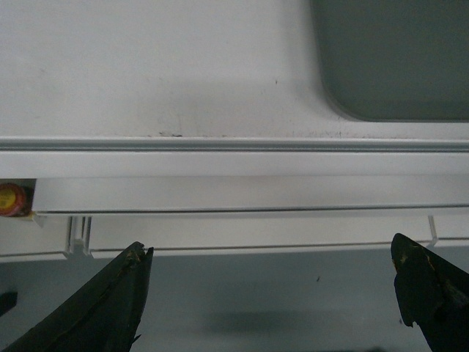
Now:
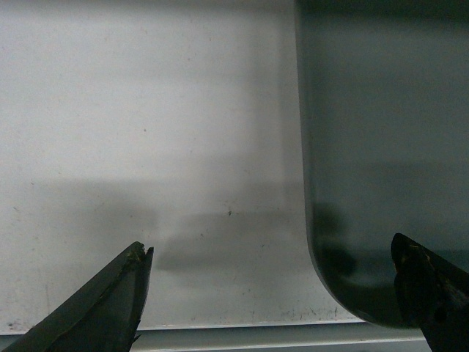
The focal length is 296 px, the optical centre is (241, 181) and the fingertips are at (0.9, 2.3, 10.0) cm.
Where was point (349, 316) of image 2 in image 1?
[348, 136]
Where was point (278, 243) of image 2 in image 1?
[304, 99]
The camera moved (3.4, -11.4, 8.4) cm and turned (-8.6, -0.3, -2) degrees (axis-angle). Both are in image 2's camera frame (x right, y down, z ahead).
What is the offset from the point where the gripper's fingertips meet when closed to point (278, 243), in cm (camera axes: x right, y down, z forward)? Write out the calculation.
In image 1: (304, 99)
Lens distortion: small
With the camera's turn undone = (304, 99) rotated by (8.6, 0.3, 2) degrees = (313, 51)
Disparity in y = 51 - 243 = -192 px
Pixels from centre = 51 - 181 = -130 px
Depth = (focal length × move down - pixels from centre × move ahead) / disparity = (296 × (-11.4) - (-130) × 8.4) / (-192) = (-3374.4 - (-1092)) / (-192) = -2282.4 / (-192) = 11.9 cm
Right of the camera = (x - centre x) × depth / focal length = (278 - 241) × 11.9 / 296 = 1.5 cm
Down from the camera = (y - centre y) × depth / focal length = (243 - 181) × 11.9 / 296 = 2.5 cm
Offset = (right, down, depth) - fingertips = (1.5, 2.5, 11.9) - (0.9, 2.3, 10.0) = (0.6, 0.2, 1.9) cm
Would the fingertips close on that exact spot? maybe
